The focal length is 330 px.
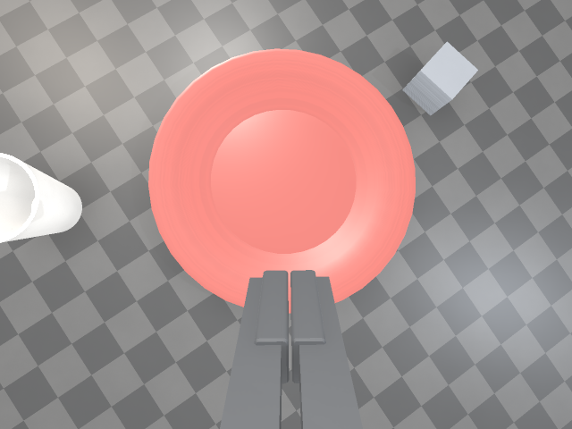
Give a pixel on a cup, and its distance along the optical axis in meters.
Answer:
(19, 201), 0.301 meters

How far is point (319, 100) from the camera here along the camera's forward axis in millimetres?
339

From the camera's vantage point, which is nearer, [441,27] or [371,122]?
[371,122]

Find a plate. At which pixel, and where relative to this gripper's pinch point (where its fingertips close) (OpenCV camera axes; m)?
[281,174], offset (-0.005, -0.064, 0.228)

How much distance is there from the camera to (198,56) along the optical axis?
0.34 metres

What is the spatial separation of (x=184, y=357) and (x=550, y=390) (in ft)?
1.23

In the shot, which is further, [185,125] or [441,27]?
[441,27]

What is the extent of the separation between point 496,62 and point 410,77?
101mm

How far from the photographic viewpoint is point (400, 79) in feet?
1.17

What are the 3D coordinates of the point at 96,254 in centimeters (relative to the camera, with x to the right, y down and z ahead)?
(-18.4, 3.8, 32.0)

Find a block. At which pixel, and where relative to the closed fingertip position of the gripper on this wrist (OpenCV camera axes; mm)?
(440,79), offset (146, -154, 209)

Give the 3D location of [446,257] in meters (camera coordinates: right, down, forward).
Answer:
(0.167, 0.045, 0.345)

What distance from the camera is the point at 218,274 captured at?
30.9 cm

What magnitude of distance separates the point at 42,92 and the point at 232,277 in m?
0.26

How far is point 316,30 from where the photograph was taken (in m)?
0.35

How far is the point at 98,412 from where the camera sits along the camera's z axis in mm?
309

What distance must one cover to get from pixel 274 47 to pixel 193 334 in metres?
0.30

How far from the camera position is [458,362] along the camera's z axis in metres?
0.34

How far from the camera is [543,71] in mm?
371
